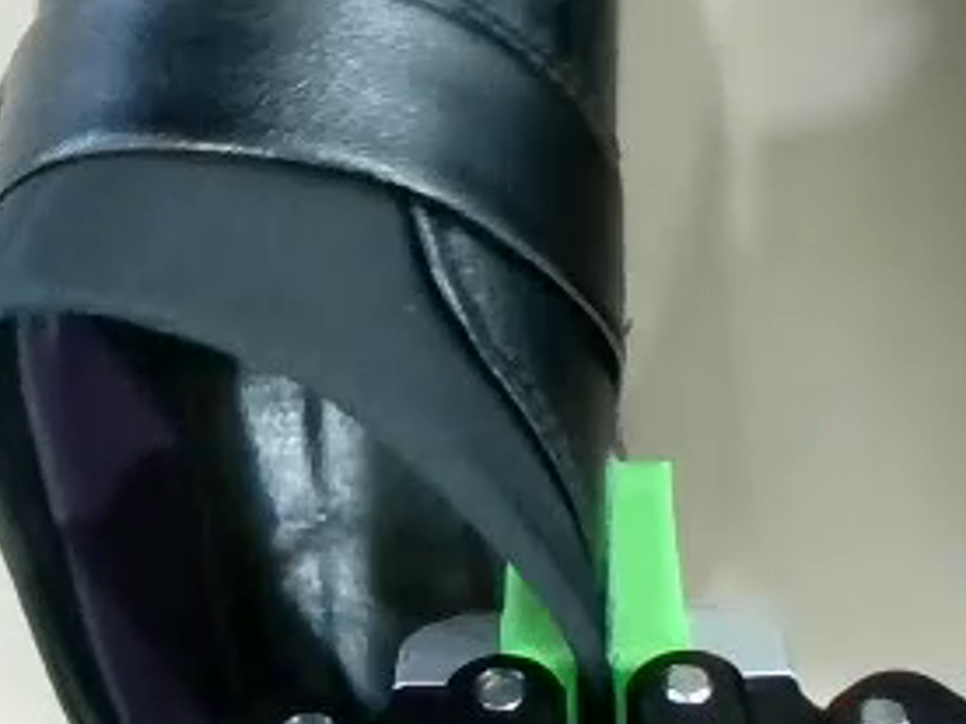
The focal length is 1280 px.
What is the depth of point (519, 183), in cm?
12.0
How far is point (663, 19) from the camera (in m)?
0.215
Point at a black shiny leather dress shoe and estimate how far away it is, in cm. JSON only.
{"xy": [292, 320], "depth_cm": 10.4}
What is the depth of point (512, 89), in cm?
12.4
